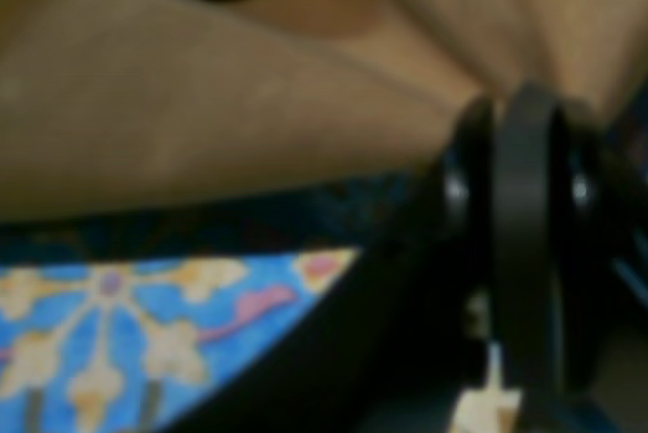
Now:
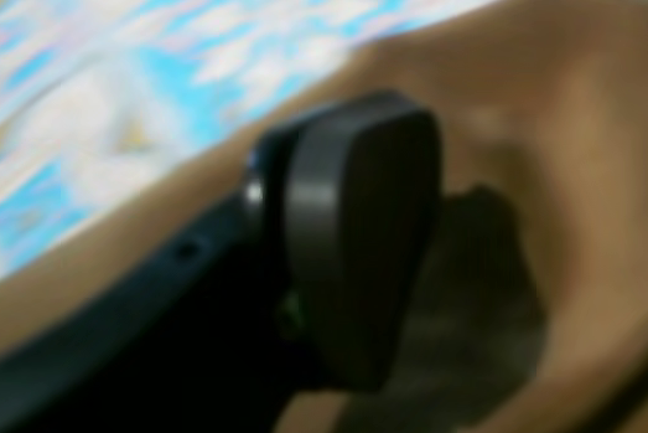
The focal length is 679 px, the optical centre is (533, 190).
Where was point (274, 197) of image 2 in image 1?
on the gripper
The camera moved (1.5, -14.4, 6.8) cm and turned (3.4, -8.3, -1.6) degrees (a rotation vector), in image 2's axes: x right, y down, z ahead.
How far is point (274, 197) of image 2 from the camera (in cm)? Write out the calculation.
Same point in image 1: it moves with the camera, so can't triangulate
Estimated depth ≈ 8.4 cm
